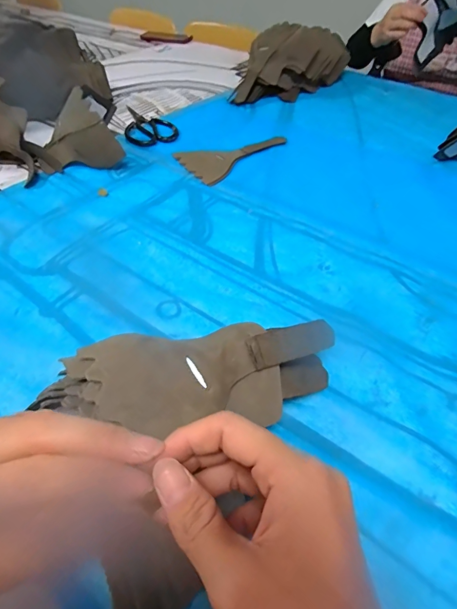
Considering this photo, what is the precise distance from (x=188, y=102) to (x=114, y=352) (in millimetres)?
761

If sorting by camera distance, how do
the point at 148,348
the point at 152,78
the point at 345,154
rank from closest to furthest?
the point at 148,348
the point at 345,154
the point at 152,78

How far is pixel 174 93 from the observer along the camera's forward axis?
88.7 cm

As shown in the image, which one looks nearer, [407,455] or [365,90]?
[407,455]

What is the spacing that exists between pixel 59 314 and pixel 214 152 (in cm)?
41.1

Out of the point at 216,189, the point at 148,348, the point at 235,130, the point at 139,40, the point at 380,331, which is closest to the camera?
the point at 148,348

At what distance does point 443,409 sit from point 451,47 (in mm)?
1012

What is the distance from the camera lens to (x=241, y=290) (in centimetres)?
44.1

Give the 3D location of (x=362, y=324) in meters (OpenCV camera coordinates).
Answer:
(0.146, 0.022, 0.405)

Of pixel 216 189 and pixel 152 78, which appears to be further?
pixel 152 78

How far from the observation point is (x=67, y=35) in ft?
2.383

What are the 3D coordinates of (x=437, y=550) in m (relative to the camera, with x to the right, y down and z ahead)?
(0.150, 0.177, 0.261)

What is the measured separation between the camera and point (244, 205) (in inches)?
21.90

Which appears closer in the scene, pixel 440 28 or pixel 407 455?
pixel 407 455

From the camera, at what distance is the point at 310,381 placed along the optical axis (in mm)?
326

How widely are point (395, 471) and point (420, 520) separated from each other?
37 millimetres

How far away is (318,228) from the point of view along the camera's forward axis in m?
0.517

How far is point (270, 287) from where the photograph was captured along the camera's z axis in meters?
0.445

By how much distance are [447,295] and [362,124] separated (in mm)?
480

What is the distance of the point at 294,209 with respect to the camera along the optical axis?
1.808 ft

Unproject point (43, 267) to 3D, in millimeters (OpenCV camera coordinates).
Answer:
(-229, -46, 464)

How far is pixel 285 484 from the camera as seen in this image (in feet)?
0.477

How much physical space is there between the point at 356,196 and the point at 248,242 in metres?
0.203
